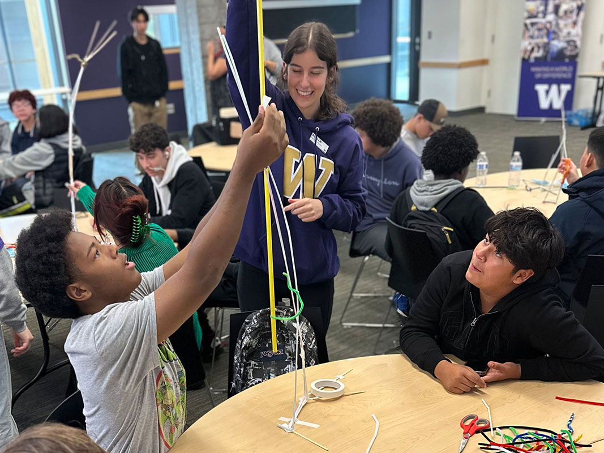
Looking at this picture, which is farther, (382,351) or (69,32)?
(69,32)

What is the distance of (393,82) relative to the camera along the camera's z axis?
38.7ft

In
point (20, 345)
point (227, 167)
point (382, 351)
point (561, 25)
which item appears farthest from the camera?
point (561, 25)

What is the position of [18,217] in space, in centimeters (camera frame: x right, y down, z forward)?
(-180, -6, 355)

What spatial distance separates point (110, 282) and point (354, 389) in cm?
77

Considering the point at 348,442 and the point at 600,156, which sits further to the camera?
the point at 600,156

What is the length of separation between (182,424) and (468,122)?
894 centimetres

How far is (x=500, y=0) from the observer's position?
9.73 m

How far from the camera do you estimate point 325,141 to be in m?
1.94

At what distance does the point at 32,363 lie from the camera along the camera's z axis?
130 inches

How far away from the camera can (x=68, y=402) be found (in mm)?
1547

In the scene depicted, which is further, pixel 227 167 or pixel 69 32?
pixel 69 32

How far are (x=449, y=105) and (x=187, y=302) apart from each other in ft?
31.7

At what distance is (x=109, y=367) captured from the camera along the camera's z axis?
119cm

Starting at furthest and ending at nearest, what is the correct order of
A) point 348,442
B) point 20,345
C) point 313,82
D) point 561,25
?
point 561,25, point 20,345, point 313,82, point 348,442

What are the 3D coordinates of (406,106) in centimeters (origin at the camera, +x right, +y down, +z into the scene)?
(204, -234, 1103)

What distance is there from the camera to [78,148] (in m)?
4.33

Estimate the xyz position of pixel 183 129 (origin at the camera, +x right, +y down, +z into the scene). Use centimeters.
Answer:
(-200, -164, 947)

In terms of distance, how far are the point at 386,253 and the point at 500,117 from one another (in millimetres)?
7595

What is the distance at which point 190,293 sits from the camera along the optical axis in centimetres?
113

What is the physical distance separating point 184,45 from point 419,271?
5.69 m

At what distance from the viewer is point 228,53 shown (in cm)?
135

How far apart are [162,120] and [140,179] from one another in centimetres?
116
